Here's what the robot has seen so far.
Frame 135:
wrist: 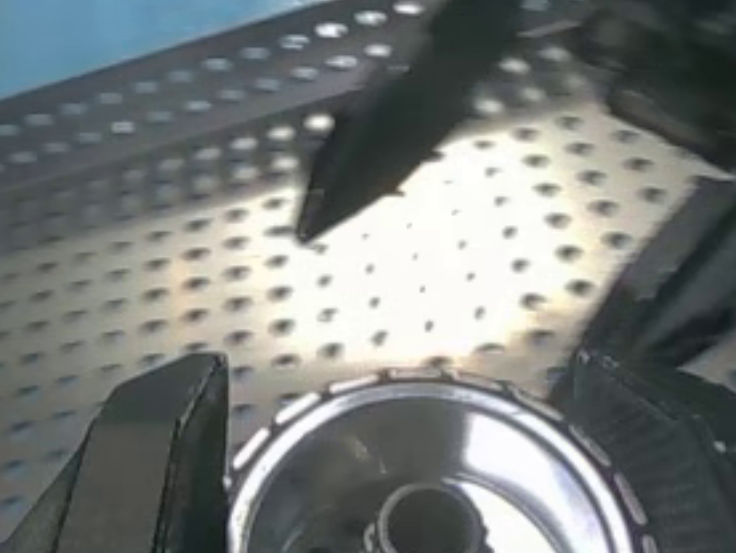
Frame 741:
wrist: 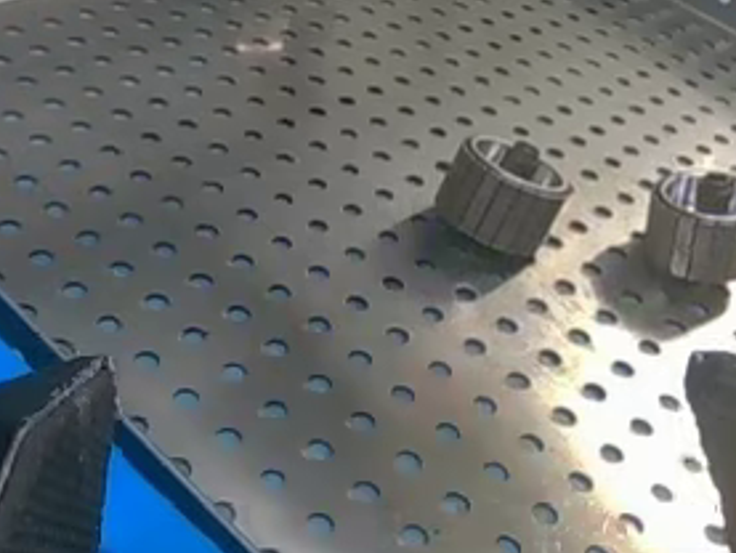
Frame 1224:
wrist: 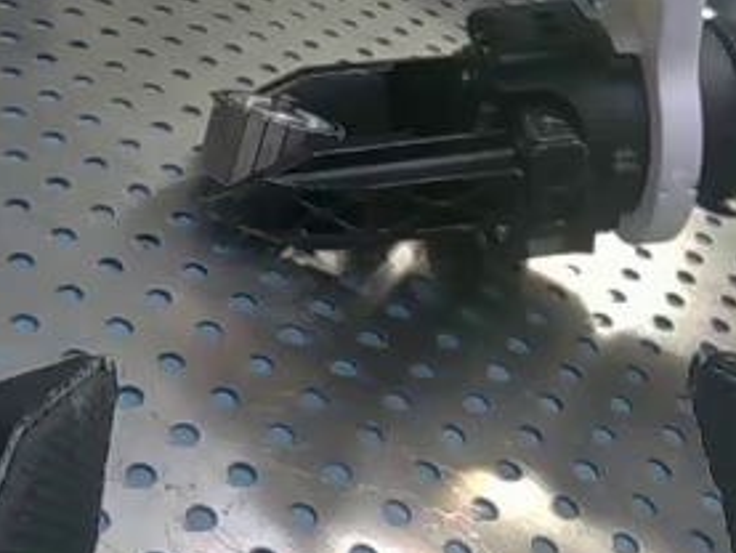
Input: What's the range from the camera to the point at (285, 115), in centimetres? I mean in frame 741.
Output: From where the picture was taken, the point at (285, 115) is about 34.7cm away.
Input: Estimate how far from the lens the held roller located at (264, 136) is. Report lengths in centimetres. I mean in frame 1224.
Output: Along the camera's viewing axis, the held roller located at (264, 136) is 26.2cm out.
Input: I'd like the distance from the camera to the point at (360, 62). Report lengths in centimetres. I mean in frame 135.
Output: Looking through the camera, the point at (360, 62) is about 38.9cm away.
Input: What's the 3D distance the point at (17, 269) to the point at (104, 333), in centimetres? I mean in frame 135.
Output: The direct distance between the point at (17, 269) and the point at (104, 333) works out to 5.8cm.
